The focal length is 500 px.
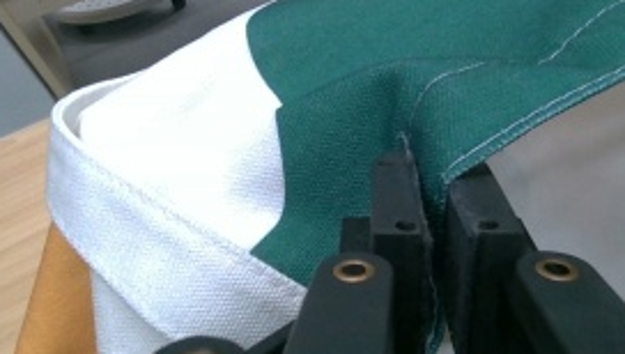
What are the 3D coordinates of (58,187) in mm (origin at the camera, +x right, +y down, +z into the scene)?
(-58, 2, 123)

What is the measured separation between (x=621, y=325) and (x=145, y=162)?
113 millimetres

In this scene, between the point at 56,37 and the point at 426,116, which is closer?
the point at 426,116

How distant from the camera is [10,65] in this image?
1317mm

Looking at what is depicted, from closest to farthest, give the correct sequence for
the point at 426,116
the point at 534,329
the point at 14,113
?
the point at 534,329 → the point at 426,116 → the point at 14,113

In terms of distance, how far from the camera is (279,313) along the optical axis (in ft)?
0.30

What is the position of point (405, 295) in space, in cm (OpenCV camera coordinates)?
(1.5, 1.9, 7.8)

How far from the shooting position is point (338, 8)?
16.7 centimetres

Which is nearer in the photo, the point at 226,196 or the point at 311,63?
the point at 226,196

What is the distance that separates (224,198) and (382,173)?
42 mm

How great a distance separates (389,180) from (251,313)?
0.114ft

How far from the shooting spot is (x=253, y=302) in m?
0.09

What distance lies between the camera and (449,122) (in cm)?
9.7

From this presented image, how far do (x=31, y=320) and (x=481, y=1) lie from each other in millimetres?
178

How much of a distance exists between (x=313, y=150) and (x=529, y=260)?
6.4 cm

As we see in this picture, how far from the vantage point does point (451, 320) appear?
83 mm

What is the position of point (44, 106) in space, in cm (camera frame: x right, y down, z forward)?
(-70.6, -18.9, 141.5)

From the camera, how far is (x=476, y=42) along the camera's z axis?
0.14 meters

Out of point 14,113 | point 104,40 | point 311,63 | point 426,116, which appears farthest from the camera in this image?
point 104,40

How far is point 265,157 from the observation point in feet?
0.41

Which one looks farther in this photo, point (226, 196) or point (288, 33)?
point (288, 33)

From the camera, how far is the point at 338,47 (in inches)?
5.95

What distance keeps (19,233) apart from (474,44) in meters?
0.35
